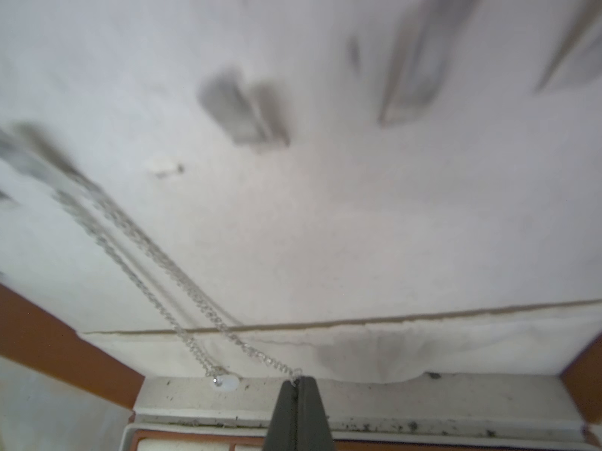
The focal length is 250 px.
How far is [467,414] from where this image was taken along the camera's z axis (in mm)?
109

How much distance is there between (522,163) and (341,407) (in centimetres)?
11.8

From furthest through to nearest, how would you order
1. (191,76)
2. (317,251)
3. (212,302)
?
1. (212,302)
2. (317,251)
3. (191,76)

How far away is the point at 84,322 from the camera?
0.114m

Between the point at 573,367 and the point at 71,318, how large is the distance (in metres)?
0.220

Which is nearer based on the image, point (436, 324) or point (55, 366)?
point (436, 324)

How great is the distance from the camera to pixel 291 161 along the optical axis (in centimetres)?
5.2

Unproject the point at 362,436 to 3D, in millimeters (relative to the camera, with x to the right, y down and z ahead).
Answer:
(28, 91, 112)

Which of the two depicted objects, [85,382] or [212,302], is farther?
[85,382]

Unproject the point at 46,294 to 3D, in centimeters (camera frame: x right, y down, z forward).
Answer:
(-10.5, 2.6, 9.9)

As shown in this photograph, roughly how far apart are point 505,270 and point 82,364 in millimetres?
186

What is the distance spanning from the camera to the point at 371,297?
0.081 meters

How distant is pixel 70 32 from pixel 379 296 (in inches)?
3.45

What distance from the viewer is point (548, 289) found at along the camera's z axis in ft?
0.250

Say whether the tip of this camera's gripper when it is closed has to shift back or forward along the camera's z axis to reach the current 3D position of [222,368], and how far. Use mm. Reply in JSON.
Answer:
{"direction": "forward", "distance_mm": 35}

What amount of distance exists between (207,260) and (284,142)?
43 mm

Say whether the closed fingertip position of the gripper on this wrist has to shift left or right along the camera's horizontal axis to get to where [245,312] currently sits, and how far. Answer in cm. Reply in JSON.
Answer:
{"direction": "left", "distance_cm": 1.8}

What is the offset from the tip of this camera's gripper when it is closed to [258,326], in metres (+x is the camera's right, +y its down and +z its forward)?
(-0.015, -0.019, 0.006)

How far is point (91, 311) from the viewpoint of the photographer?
0.343 feet

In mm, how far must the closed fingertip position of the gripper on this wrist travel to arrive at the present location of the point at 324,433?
30

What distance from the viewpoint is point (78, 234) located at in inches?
2.82

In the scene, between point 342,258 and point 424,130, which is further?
point 342,258

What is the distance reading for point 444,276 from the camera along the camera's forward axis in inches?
2.81

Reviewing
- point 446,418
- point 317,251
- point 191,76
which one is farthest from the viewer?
point 446,418

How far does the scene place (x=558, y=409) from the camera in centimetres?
10.5

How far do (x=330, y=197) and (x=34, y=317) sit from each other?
5.55 inches

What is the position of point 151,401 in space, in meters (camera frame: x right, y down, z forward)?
(-0.089, 0.097, 0.141)
